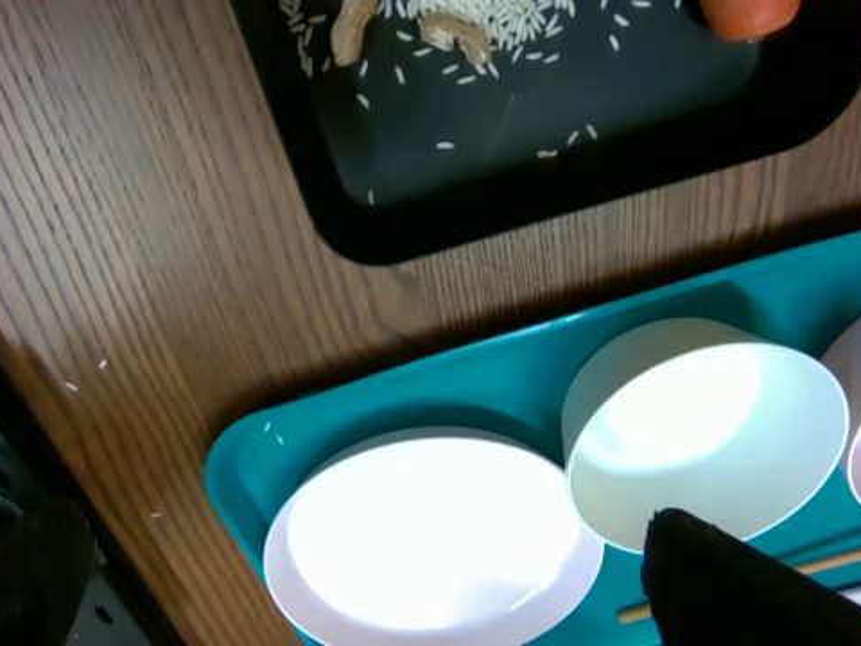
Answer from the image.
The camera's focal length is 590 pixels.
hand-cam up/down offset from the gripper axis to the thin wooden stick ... Down 22 cm.
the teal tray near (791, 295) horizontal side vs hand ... Right.
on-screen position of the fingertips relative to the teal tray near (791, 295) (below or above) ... Below.
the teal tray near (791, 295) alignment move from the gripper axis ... Right 20 cm, down 3 cm.
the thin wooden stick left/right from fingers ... Right 29 cm.
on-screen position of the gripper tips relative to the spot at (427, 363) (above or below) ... Below.
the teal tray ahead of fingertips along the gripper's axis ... 18 cm.
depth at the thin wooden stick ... 36 cm.
